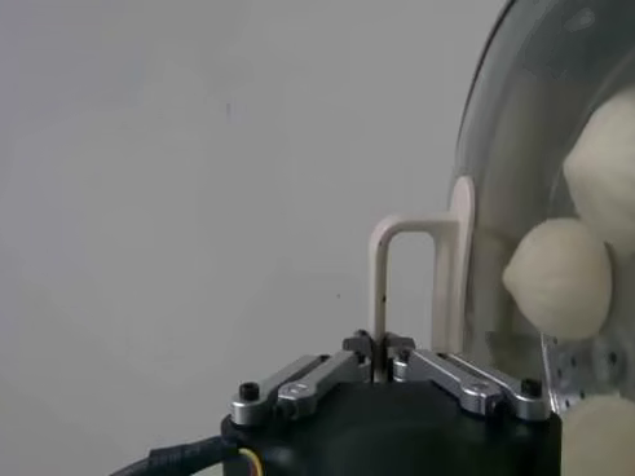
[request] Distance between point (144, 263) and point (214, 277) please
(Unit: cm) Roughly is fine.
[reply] 9 centimetres
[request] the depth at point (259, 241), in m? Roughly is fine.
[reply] 0.53 metres
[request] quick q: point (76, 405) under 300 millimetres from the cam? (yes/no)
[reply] No
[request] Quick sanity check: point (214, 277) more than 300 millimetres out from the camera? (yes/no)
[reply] Yes
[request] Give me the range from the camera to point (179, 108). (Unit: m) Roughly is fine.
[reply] 0.52 metres
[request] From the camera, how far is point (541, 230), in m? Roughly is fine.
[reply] 0.26 metres
